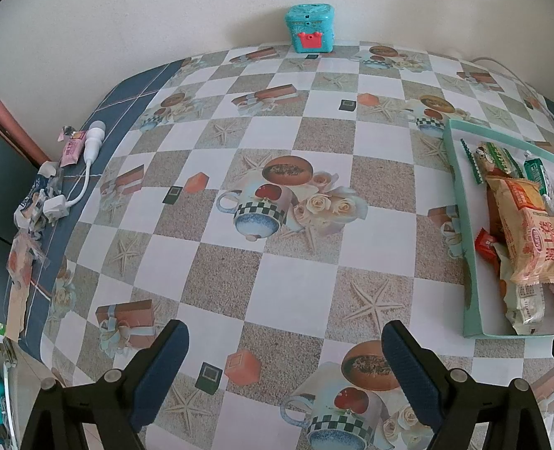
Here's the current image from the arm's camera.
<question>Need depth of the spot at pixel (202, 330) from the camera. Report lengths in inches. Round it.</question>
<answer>It's 8in away.</answer>
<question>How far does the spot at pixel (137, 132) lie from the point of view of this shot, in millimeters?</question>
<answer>I'd estimate 380mm.</answer>
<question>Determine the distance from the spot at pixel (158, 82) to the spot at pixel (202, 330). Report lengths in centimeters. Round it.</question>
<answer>They're about 55cm apart.</answer>
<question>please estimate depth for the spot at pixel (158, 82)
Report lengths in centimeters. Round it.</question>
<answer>47cm or so.</answer>
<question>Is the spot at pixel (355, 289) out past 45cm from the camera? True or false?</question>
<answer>False</answer>
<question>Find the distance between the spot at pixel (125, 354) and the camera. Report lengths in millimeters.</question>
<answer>It's about 202mm away.</answer>
